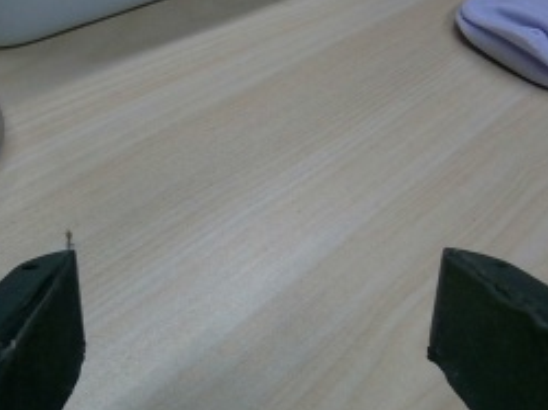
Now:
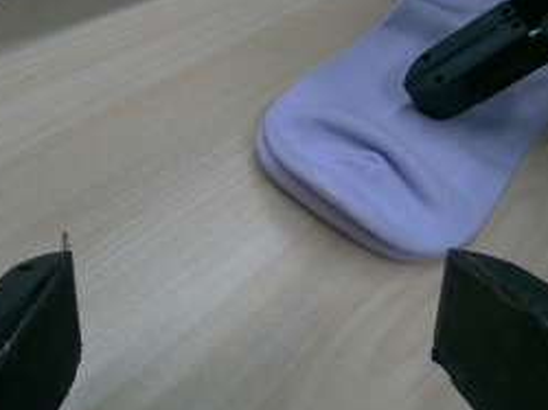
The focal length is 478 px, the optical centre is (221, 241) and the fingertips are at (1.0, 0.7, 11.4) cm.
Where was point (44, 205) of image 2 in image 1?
[135, 199]
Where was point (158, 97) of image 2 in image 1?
[230, 110]
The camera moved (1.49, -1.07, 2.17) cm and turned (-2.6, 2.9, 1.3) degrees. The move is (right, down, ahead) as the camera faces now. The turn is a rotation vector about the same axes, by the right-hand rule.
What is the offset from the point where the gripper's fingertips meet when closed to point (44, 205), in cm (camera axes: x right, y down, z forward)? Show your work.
Same point in image 1: (135, 199)
Lens distortion: small
Without the rotation = (135, 199) rotated by (2.6, -2.9, -1.3) degrees = (108, 179)
Parallax in x = 108 − 44 = 64 px
Pixels from centre = 108 − 221 = -113 px
Depth = (focal length × move right − pixels from centre × move ahead) / parallax = (478 × 1.49 − (-113) × 2.17) / 64 = (712.22 − (-245.21)) / 64 = 957.43 / 64 = 15.0 cm
Right of the camera = (x − centre x) × depth / focal length = (44 − 221) × 15.0 / 478 = -5.6 cm
Down from the camera = (y − centre y) × depth / focal length = (205 − 241) × 15.0 / 478 = -1.1 cm
From the fingertips = (right, down, depth) − fingertips = (-5.6, -1.1, 15.0) − (1.0, 0.7, 11.4) = (-6.6, -1.8, 3.6) cm
Between the fingers? no
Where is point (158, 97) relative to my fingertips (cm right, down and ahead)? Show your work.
Same point in image 1: (230, 110)
Lens distortion: small
Without the rotation = (230, 110) rotated by (2.6, -2.9, -1.3) degrees = (202, 86)
Parallax in x = 202 − 158 = 44 px
Pixels from centre = 202 − 221 = -19 px
Depth = (focal length × move right − pixels from centre × move ahead) / parallax = (478 × 1.49 − (-19) × 2.17) / 44 = (712.22 − (-41.23)) / 44 = 753.45 / 44 = 17.1 cm
Right of the camera = (x − centre x) × depth / focal length = (158 − 221) × 17.1 / 478 = -2.3 cm
Down from the camera = (y − centre y) × depth / focal length = (97 − 241) × 17.1 / 478 = -5.2 cm
From the fingertips = (right, down, depth) − fingertips = (-2.3, -5.2, 17.1) − (1.0, 0.7, 11.4) = (-3.3, -5.9, 5.7) cm
Between the fingers? no
